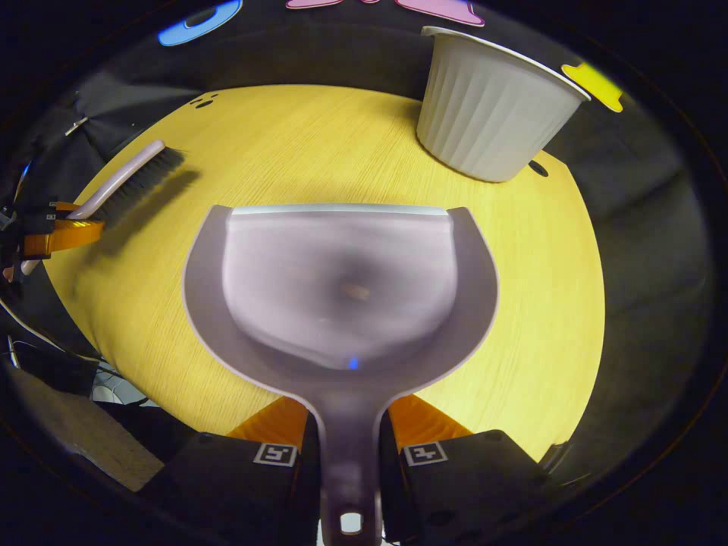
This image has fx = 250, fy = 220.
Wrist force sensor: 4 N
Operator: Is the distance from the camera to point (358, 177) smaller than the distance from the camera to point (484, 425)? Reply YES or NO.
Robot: NO
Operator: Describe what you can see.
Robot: Your gripper is holding a pale lilac dustpan over a yellowish wooden surface, with a whitish ribbed bin at the back and a brush held by another orange gripper on the left.
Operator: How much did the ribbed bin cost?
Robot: Can't tell from the photo.
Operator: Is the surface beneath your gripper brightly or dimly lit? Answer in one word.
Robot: Brightly
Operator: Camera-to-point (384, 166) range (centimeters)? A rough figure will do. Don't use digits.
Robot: twenty-seven centimetres
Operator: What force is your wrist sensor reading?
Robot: 4 N
